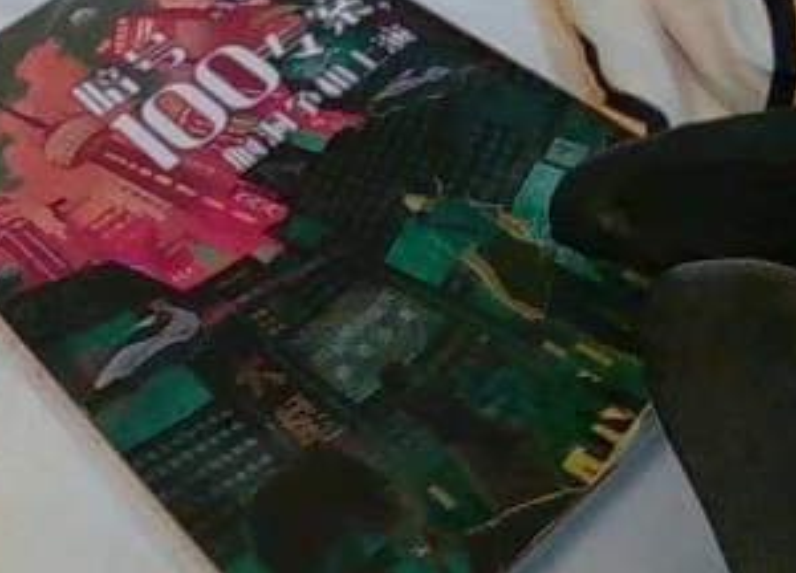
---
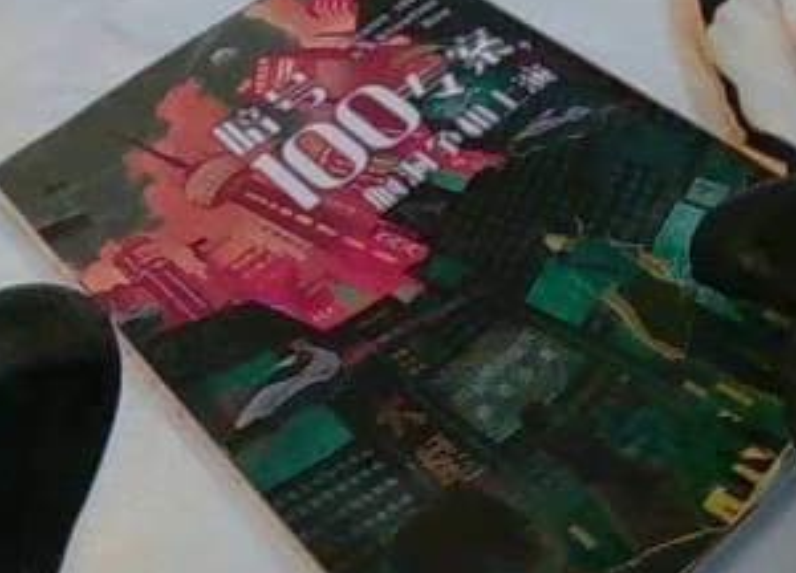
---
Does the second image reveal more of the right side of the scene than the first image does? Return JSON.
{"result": "no"}
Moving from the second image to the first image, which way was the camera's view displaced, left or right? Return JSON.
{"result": "right"}
